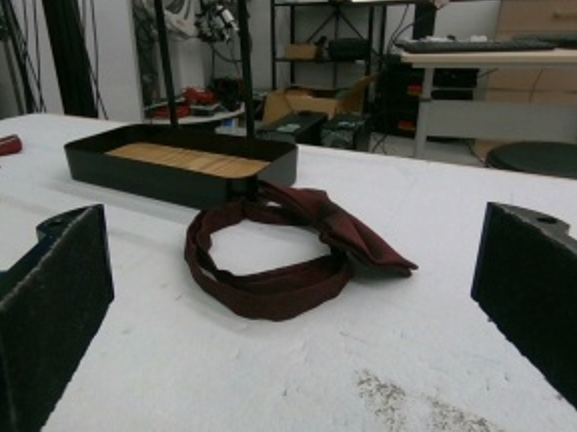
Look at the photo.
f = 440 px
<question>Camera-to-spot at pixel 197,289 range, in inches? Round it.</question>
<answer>approximately 9 inches</answer>
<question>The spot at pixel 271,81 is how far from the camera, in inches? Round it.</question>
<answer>approximately 130 inches</answer>
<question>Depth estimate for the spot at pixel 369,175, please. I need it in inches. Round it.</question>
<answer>approximately 15 inches</answer>
